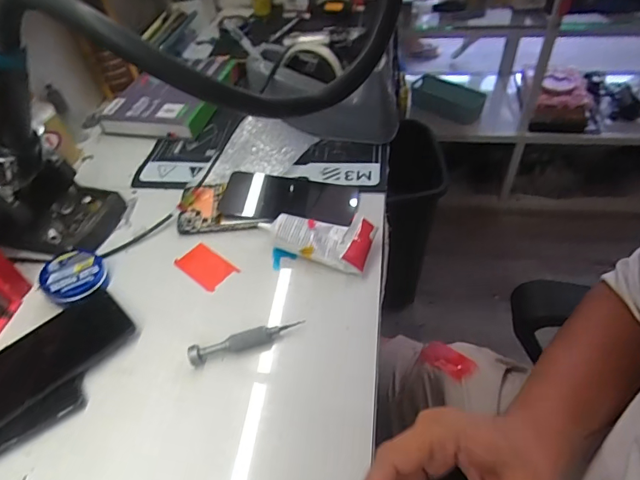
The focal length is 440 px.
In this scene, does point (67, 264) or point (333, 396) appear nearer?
point (333, 396)

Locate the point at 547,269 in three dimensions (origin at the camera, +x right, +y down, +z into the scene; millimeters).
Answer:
(747, 98, 1433)

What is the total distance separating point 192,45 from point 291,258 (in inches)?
26.36

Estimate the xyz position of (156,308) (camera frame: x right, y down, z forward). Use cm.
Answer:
(-16.8, 7.0, 44.9)

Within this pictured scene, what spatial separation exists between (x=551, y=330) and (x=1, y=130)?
26.02 inches

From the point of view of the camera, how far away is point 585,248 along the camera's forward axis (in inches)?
58.97

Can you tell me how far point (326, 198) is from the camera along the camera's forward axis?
1.850 ft

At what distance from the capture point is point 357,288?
1.465 feet

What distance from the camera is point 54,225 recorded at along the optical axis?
52.9cm

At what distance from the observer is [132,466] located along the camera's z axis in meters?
0.356

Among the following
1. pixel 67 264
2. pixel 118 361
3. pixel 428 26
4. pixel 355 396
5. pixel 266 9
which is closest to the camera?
pixel 355 396

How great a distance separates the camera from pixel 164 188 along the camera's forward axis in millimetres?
586

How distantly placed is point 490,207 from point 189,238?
4.147 ft

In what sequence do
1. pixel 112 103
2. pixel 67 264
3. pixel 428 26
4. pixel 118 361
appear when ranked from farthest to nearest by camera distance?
pixel 428 26, pixel 112 103, pixel 67 264, pixel 118 361

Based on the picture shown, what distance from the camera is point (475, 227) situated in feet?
4.789

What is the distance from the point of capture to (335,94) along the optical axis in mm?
334

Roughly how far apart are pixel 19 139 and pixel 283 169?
0.941 ft

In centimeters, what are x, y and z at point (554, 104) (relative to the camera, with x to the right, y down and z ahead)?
(75.3, -43.7, 140.4)

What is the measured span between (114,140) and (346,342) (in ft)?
1.664

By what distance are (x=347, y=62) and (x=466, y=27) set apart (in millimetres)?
856

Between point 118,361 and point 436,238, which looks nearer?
point 118,361

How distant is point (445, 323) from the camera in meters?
1.248

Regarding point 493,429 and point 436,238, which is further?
point 436,238
